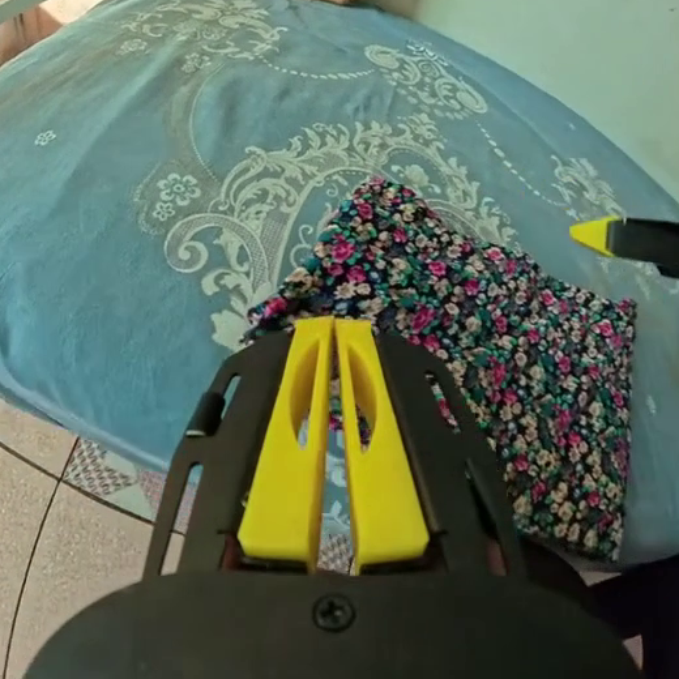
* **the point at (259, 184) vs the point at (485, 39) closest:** point at (259, 184)
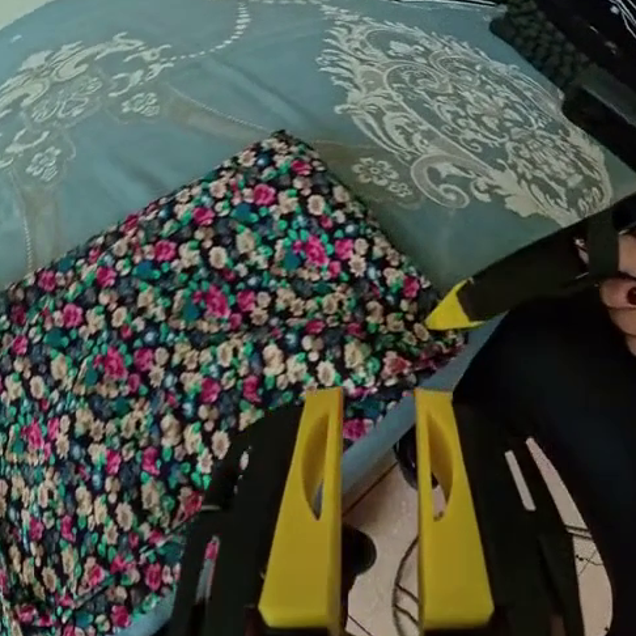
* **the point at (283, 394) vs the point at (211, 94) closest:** point at (283, 394)
